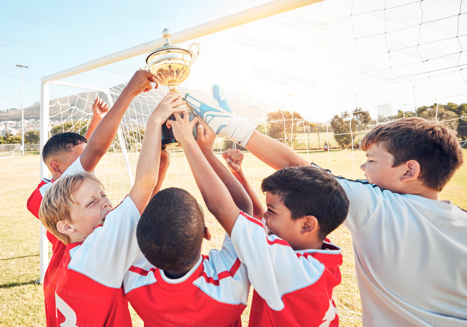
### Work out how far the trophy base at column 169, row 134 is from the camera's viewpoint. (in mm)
approx. 927mm

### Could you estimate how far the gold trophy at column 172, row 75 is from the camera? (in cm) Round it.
approx. 107cm

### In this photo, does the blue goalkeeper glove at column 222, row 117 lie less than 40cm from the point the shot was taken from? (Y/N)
N

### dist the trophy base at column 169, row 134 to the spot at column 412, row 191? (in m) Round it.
approx. 0.73m

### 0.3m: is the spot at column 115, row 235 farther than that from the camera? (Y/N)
Y

